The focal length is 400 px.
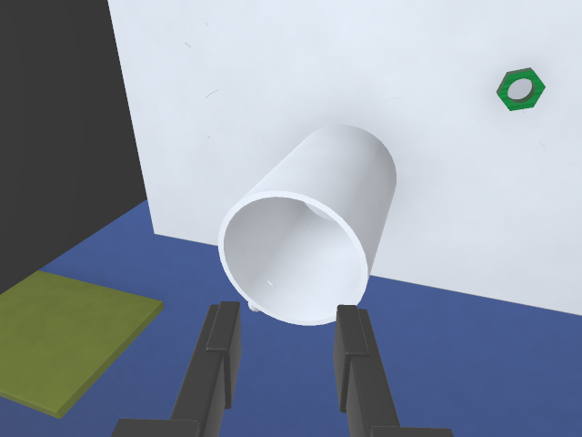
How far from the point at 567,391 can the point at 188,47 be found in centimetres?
120.3

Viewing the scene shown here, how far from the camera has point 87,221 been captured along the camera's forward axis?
382 millimetres

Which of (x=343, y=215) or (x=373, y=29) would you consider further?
(x=373, y=29)

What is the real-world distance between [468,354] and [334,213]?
42.07 inches

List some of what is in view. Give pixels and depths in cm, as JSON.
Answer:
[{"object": "mug", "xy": [302, 239], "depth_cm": 26.4}, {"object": "nut", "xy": [526, 100], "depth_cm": 21.4}]

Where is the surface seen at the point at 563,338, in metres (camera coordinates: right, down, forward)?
(0.648, 0.285, 0.951)

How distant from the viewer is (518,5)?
0.668ft

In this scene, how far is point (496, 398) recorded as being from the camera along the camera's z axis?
1098mm

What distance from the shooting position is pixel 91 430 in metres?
2.067

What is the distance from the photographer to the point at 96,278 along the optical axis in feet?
4.792

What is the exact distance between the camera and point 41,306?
1371 mm

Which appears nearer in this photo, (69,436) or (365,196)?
(365,196)

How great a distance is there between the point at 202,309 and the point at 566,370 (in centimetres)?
104.2

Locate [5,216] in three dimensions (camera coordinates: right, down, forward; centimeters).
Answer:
(-21.8, -0.2, 30.6)

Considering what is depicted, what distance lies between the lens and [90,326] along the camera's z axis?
128.3cm

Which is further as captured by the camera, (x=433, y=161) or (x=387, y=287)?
(x=387, y=287)

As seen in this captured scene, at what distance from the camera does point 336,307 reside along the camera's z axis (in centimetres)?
19.9

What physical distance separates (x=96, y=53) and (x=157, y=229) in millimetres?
169
